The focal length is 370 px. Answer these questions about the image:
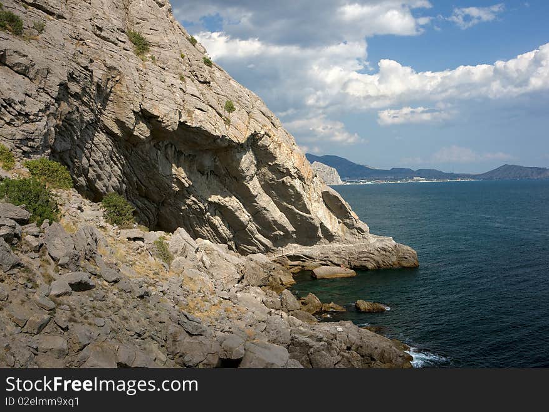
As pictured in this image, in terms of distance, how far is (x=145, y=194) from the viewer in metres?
41.0

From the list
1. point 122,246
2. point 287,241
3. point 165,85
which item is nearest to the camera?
point 122,246

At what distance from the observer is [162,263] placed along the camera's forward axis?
25.6 meters

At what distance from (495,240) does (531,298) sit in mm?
30946

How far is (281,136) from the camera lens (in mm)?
51624

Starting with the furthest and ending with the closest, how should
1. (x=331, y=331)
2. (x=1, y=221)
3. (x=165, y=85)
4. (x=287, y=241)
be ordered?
(x=287, y=241) > (x=165, y=85) > (x=331, y=331) > (x=1, y=221)

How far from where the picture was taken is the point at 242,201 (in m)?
48.4

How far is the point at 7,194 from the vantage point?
1900 cm

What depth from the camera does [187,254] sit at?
30.6 meters

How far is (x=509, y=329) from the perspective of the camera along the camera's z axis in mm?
31831

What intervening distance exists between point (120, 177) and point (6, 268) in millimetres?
22722

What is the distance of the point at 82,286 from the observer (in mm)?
17468

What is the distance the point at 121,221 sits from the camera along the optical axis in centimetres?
2858

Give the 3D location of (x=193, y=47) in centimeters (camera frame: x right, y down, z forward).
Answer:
(-1015, -1983, 4662)

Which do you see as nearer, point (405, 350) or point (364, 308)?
point (405, 350)

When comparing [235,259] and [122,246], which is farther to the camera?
[235,259]

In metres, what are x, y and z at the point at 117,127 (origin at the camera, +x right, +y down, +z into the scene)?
(-14.36, -7.17, 34.09)

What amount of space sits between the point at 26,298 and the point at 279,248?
40093 mm

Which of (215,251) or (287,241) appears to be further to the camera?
(287,241)

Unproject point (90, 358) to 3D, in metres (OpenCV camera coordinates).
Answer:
(-7.11, 5.88, 14.41)

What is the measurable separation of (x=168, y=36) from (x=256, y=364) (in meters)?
37.5

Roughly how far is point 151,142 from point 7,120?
1491 cm

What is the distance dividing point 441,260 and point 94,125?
49.4 metres
